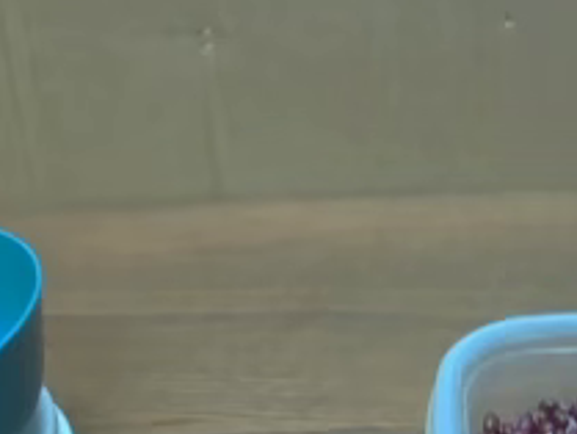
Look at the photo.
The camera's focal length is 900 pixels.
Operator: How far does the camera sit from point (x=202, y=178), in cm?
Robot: 65.8 cm
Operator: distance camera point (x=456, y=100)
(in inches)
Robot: 24.1 in
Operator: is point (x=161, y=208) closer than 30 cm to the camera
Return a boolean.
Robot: false
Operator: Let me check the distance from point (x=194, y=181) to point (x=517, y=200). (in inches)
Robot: 8.7 in
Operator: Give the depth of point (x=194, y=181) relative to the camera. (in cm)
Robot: 65.9 cm
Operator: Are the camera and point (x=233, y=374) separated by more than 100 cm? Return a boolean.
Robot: false
